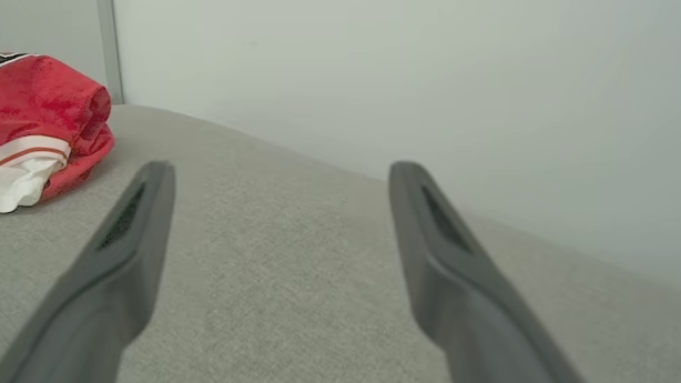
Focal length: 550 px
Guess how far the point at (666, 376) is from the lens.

Around 31.8 centimeters

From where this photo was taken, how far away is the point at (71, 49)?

Around 89.5 centimeters

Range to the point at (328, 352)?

Around 30.3 centimeters

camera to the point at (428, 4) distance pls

Around 61.8 centimeters

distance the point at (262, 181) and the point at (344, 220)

Around 9.3 centimeters

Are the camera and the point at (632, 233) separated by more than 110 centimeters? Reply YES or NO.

NO

